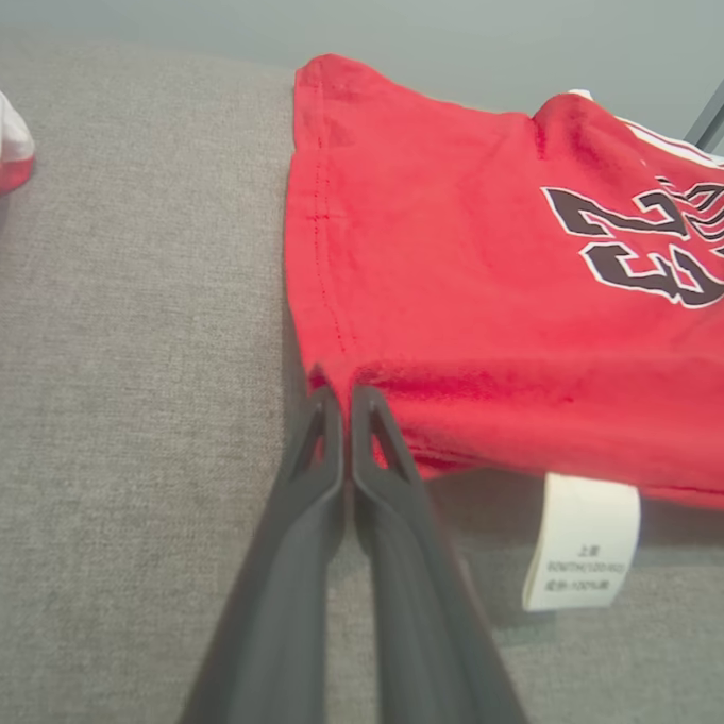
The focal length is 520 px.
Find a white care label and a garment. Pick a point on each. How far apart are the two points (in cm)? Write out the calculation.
White care label: pixel (590, 518), depth ≈ 12.1 cm
Garment: pixel (623, 321), depth ≈ 21.8 cm
Offset in the image plane ≈ 7.9 cm
Depth offset = 21.8 − 12.1 = 9.7 cm
Total distance = √(offset in the image plane² + depth offset²) = √(7.9² + 9.7²) = 12.5 cm
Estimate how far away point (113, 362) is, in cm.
15.7
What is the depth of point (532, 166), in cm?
29.9
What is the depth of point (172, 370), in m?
0.160
